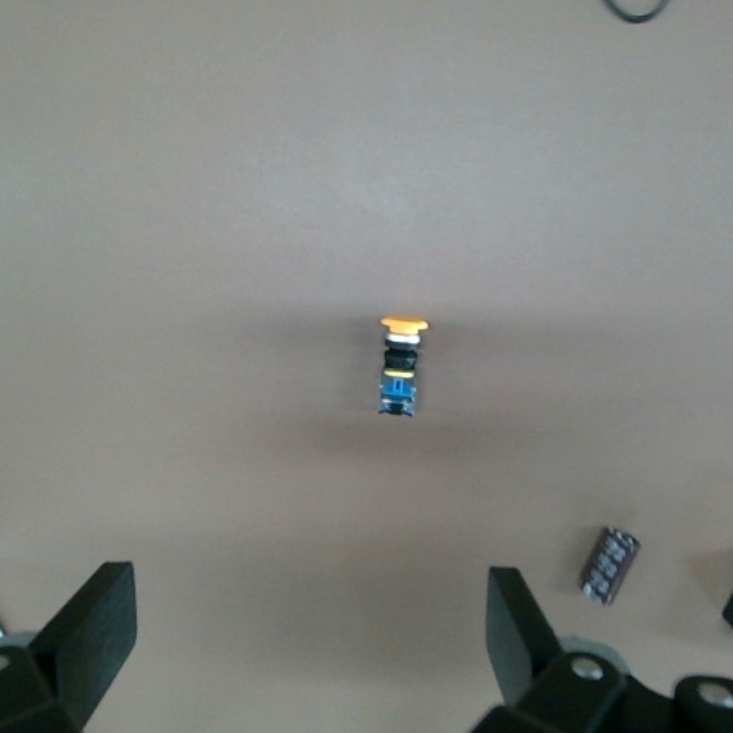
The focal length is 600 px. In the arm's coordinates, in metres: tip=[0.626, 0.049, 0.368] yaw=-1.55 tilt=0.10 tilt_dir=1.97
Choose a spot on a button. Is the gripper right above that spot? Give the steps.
Button: pixel (396, 367)
Spot straight below the gripper: (379, 366)
Offset right in the image ≈ 0.016 m
Offset up in the image ≈ 0.004 m
Image right, in the arm's axes = (cos(yaw), sin(yaw)) = (cos(-1.55), sin(-1.55)) = (0.021, -1.000)
Image up, in the arm's axes = (-sin(yaw), cos(yaw)) = (1.000, 0.021)
Move = offset right · image right + offset up · image up = 0.016 · (0.021, -1.000) + 0.004 · (1.000, 0.021) = (0.004, -0.016) m
Goal = tip + move = (0.626, 0.049) + (0.004, -0.016) = (0.630, 0.033) m
Distance to move = √(0.004² + (-0.016)²) = 0.016 m
Lined up (within 0.02 m)? 0.016 < 0.02, so yes
